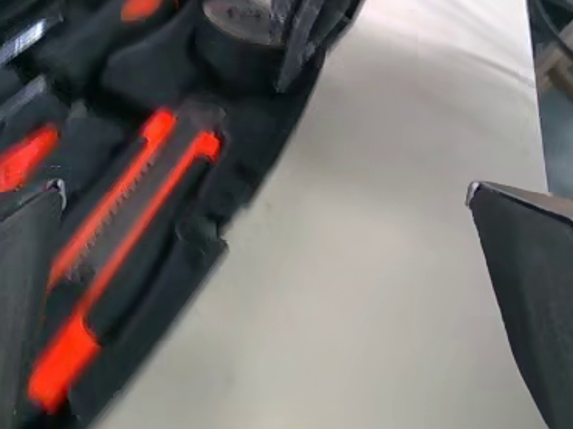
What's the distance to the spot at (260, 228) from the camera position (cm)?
It's about 24.0 centimetres away.
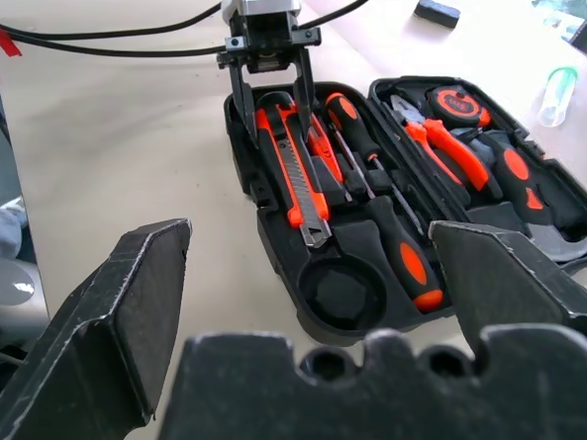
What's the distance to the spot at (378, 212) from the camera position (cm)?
It's about 29.7 centimetres away.
